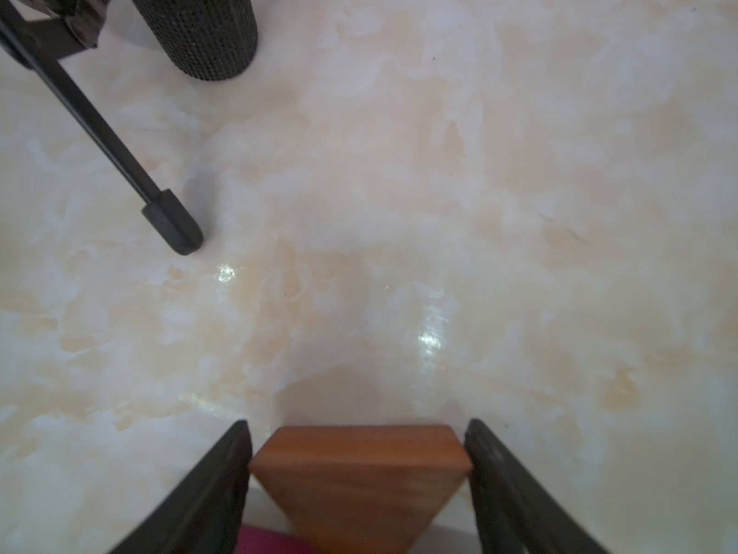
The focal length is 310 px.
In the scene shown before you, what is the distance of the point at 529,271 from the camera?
0.117 meters

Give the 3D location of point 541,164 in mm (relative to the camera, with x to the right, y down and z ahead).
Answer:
(67, -41, 122)

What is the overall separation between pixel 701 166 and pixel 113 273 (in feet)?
0.758

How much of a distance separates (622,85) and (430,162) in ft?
0.272

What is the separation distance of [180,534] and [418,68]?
15.6cm

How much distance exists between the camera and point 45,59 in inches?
3.09

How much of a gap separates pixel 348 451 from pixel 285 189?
9.0 centimetres

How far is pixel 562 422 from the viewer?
111 mm

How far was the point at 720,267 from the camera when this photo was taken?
0.116 m

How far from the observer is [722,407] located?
0.363 feet

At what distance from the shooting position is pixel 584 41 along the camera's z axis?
129 millimetres

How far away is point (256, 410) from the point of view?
0.370 ft

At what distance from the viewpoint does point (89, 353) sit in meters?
0.116

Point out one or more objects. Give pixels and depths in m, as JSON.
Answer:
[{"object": "brown triangle", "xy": [361, 474], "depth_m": 0.083}]

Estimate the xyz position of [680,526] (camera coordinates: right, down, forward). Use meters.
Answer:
(0.100, 0.075, 0.107)

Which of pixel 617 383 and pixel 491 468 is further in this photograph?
pixel 617 383

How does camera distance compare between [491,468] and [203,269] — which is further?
[203,269]
